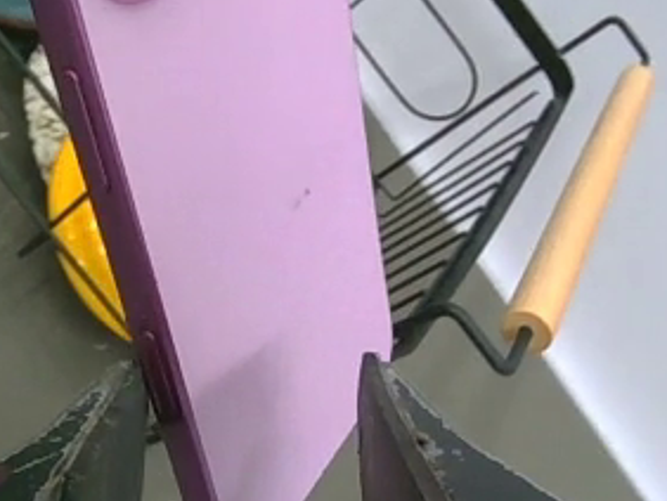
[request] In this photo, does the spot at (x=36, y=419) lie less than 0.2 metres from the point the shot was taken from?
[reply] No.
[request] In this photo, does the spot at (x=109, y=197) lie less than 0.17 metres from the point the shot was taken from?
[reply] Yes.
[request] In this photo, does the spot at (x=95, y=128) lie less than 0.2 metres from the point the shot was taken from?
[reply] Yes.
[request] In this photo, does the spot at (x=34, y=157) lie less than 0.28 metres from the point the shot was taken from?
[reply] No.
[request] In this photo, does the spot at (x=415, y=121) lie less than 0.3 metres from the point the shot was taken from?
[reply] No.
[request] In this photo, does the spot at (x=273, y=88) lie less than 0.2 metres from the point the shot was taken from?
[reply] Yes.
